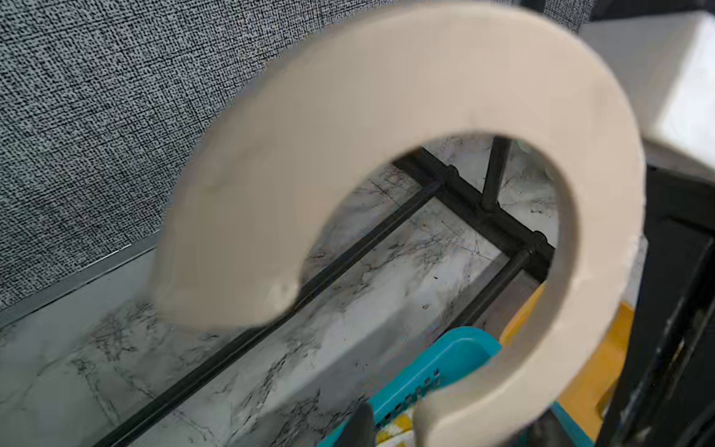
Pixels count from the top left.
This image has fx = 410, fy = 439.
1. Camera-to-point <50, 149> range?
Its depth is about 489 mm.
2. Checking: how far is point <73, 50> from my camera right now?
Estimated at 442 mm.
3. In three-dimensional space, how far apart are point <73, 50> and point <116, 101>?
That's roughly 58 mm.
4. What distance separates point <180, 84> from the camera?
Somewhere near 507 mm.
